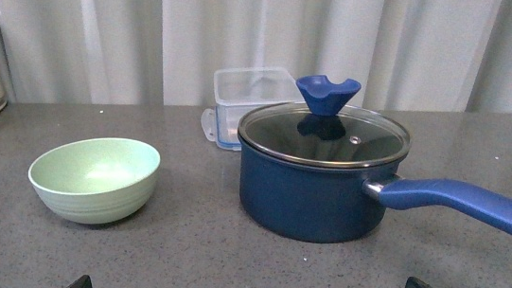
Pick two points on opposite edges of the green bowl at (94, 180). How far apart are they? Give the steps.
True size ≈ 12.2 cm
Edges: (29, 180), (156, 180)
Size in the image = 156 - 29 = 127 px
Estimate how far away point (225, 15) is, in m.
0.67
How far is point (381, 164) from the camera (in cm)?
31.8
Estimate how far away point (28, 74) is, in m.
0.73
